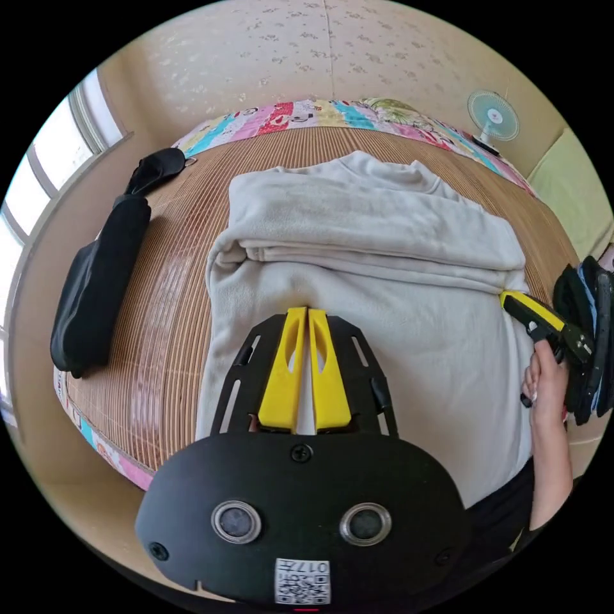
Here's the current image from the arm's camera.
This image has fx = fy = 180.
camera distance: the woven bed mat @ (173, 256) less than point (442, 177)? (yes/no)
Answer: Yes.
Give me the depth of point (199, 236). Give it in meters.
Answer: 0.302 meters.
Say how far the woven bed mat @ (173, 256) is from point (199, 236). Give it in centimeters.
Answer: 6.8 centimeters.
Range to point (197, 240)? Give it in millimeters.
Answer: 298 millimeters.
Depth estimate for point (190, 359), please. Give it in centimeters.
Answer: 21.4 centimeters.
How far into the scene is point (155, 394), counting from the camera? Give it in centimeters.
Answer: 19.5 centimeters.
